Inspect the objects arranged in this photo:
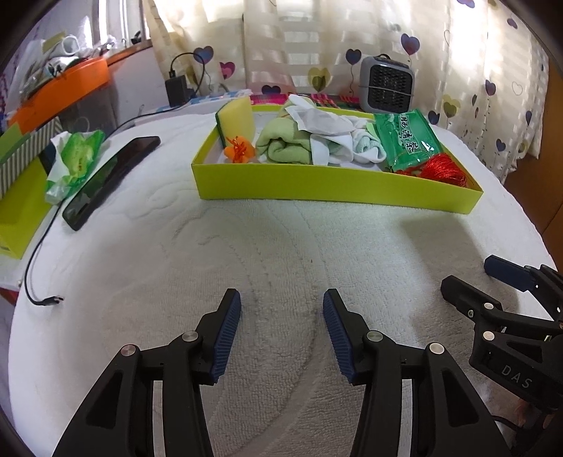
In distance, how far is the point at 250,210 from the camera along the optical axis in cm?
16.8

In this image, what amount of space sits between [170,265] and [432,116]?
2.271 ft

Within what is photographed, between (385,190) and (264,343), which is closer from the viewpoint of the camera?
(264,343)

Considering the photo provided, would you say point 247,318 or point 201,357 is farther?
point 247,318

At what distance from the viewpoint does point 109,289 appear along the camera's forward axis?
12.1 centimetres

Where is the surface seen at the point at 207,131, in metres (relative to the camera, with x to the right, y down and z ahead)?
(-0.105, -0.154, 0.270)

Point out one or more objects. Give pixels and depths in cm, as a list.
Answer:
- small heater [386, 83]: 30.8 cm
- white towel-covered table [267, 253]: 14.4 cm

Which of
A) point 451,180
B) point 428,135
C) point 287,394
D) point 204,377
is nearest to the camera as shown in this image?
point 204,377

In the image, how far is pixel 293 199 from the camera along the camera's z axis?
0.17 meters

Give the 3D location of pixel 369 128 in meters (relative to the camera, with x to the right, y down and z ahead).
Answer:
(0.092, -0.114, 0.190)

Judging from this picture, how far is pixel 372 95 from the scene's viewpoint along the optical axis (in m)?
0.33

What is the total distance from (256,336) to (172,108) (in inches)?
18.20

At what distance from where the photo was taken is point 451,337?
3.91 inches

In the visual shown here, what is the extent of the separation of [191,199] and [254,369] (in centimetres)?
14.5

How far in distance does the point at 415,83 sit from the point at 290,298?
658 millimetres

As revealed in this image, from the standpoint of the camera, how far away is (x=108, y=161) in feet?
0.72

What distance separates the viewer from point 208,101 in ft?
1.16

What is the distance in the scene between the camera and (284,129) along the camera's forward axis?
0.545 ft
